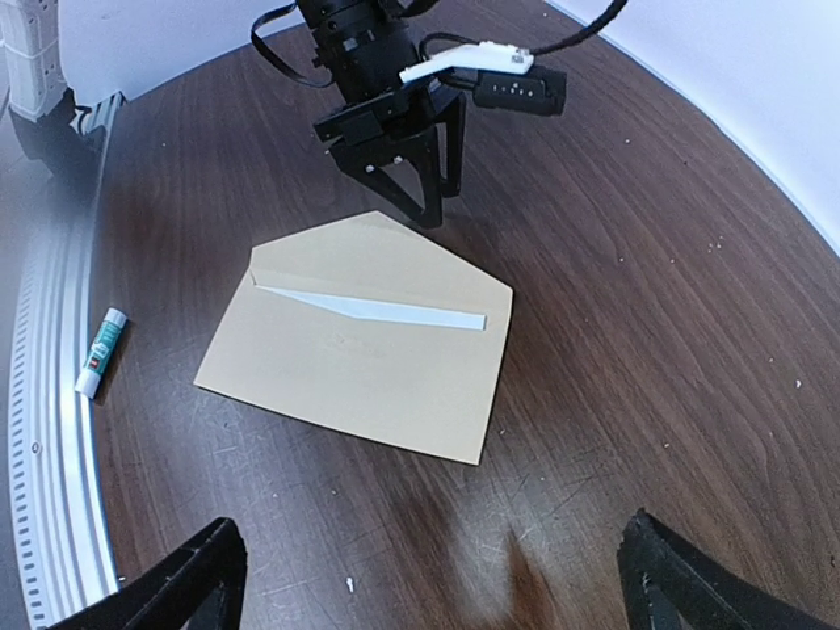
I need the distance between the fingertips and the plain white strip at (351, 307).
=> 25.1 cm.
how far ahead along the gripper direction is the glue stick
=> 22.3 cm.
What distance lies between the envelope and the tips of the gripper?
=> 23.6 cm.
Say whether the arm needs to shift left or right to align with the glue stick.
=> Left.
